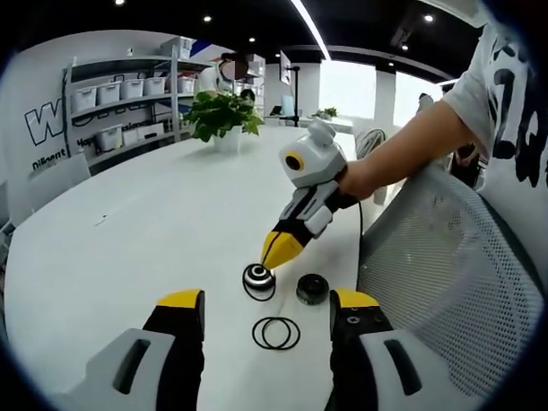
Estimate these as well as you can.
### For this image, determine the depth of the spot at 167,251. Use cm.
29.1 cm

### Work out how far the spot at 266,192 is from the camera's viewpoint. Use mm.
498 mm

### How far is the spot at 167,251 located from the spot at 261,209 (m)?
0.220 m

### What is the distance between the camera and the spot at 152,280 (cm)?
23.3 cm

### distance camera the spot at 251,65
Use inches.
136.0 in

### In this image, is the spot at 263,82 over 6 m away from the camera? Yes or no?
No

